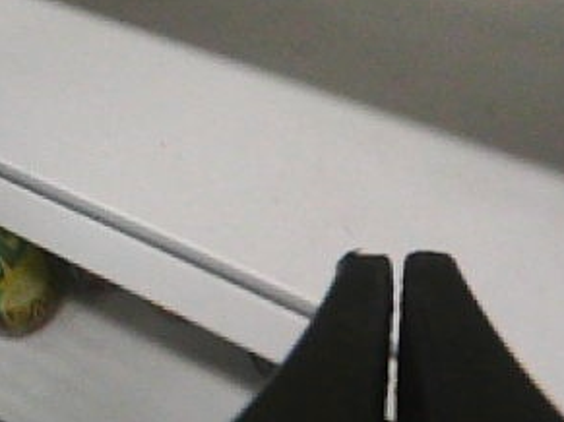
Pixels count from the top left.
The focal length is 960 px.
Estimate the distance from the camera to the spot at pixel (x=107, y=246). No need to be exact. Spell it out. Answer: fifty-four centimetres
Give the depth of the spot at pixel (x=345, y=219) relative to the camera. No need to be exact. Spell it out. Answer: fifty-one centimetres
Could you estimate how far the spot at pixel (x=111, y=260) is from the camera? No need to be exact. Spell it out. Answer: fifty-four centimetres
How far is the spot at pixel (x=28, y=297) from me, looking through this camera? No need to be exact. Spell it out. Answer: eighty-four centimetres
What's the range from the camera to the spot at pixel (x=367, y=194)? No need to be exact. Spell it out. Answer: fifty-two centimetres
